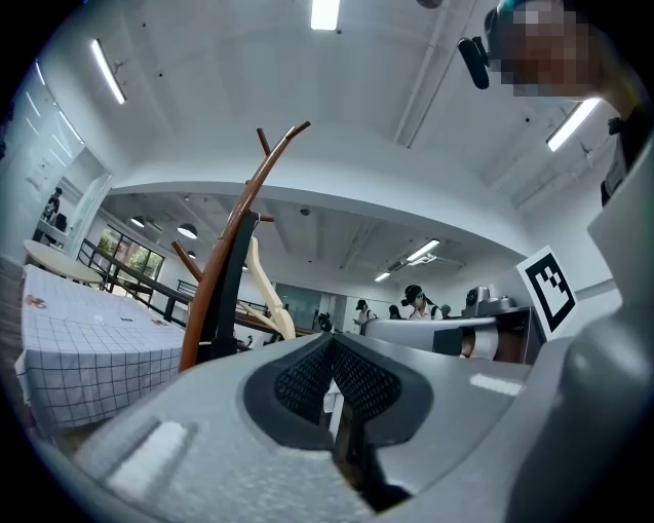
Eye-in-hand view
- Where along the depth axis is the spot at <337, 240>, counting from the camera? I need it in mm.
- Approx. 4372mm
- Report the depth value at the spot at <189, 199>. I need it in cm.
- Approx. 323.2cm
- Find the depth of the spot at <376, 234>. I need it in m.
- Approx. 3.723m
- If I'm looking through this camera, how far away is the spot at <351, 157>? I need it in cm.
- Approx. 162.3cm
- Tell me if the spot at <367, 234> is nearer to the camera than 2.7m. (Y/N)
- N
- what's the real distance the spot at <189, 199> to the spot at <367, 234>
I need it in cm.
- Approx. 488.5cm
